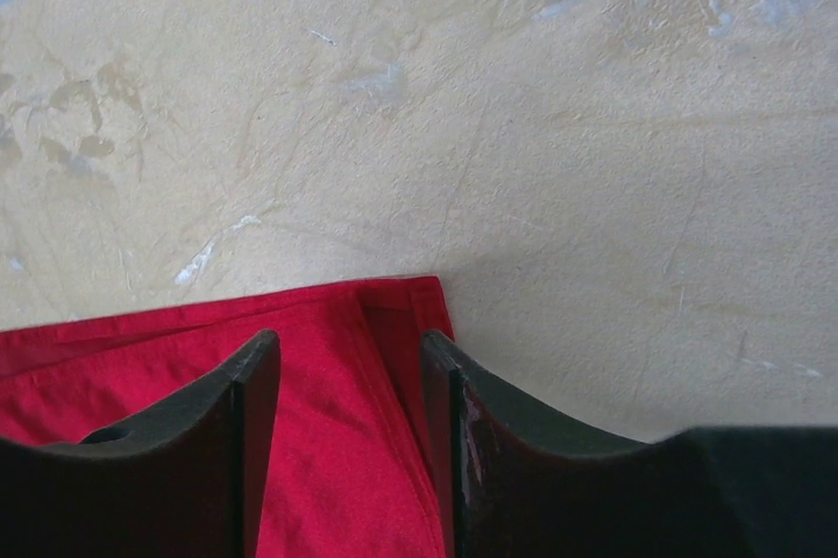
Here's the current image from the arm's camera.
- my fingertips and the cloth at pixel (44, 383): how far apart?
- 168 mm
